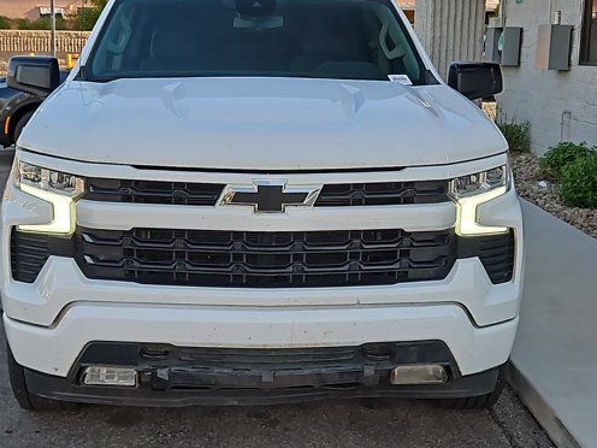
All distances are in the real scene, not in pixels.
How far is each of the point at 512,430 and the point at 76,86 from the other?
247 centimetres

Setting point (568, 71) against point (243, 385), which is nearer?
point (243, 385)

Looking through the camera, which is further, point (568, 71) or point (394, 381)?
point (568, 71)

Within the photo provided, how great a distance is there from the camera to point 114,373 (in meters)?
3.20

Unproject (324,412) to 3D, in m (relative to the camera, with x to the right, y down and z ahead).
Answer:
(0.12, 0.85, 4.00)

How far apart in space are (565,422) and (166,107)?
2.07m

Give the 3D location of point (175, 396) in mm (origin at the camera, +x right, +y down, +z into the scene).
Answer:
(-450, 630, 3223)

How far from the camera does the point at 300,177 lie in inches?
121

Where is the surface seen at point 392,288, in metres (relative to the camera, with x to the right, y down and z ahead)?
(0.34, 0.23, 3.18)

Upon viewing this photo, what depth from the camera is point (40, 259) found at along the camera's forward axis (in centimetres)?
315

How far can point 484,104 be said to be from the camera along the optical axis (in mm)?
13026

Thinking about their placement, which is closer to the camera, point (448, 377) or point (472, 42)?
point (448, 377)

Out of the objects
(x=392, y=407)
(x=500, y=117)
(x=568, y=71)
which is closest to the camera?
(x=392, y=407)

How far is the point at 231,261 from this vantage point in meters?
3.13

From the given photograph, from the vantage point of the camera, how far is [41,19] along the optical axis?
33.5 metres

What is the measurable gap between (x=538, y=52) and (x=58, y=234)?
329 inches

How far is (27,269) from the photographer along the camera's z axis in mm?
3182

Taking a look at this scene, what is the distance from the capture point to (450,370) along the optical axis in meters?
3.30

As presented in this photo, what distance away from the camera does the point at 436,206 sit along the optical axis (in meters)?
3.19

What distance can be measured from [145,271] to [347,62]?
197 centimetres

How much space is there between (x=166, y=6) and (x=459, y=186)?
2.27 metres

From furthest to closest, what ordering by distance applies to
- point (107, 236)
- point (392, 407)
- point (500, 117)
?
point (500, 117) → point (392, 407) → point (107, 236)

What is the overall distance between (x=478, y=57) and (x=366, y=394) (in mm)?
12084
